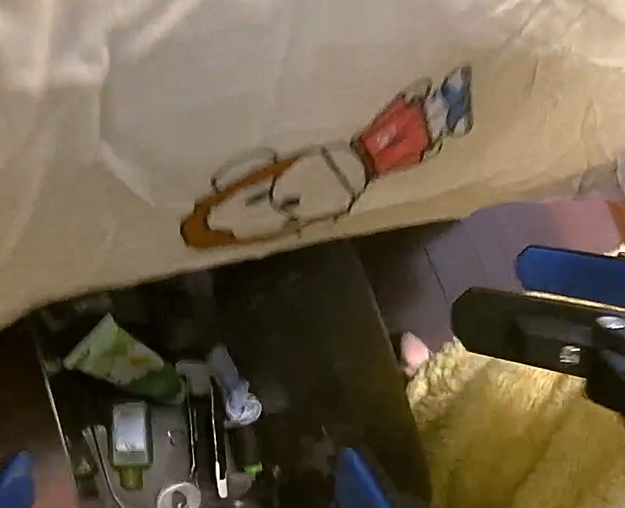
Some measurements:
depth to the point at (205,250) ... 20.3 centimetres
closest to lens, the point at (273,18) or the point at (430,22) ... the point at (273,18)
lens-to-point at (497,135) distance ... 21.0 centimetres
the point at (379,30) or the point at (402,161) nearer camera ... the point at (379,30)
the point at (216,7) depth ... 8.9 centimetres
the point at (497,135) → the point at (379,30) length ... 11.3 centimetres
